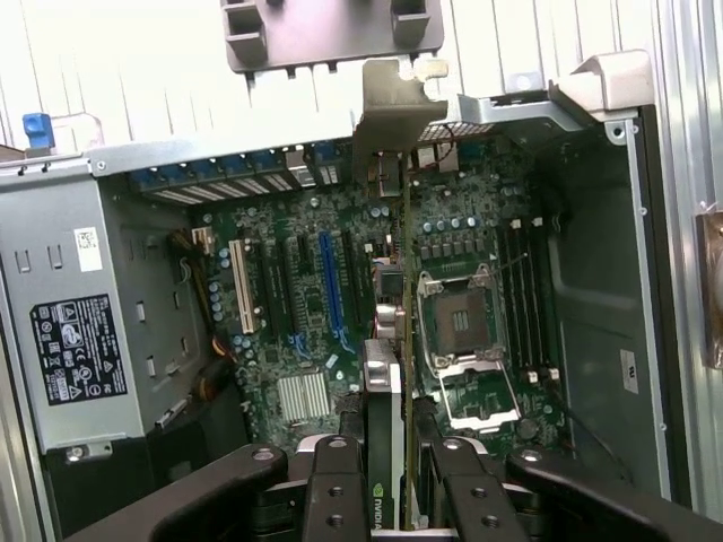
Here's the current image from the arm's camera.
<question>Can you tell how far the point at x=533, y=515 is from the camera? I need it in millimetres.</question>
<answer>98 millimetres</answer>
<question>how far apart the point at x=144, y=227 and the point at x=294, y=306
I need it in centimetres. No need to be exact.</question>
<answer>15 centimetres</answer>
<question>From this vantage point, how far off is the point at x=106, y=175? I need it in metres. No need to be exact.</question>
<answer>0.26 metres</answer>
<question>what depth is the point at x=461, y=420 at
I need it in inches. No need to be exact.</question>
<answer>15 inches</answer>
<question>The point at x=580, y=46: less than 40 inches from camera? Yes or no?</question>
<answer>yes</answer>
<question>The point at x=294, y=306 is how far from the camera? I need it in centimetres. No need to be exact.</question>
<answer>42 centimetres</answer>
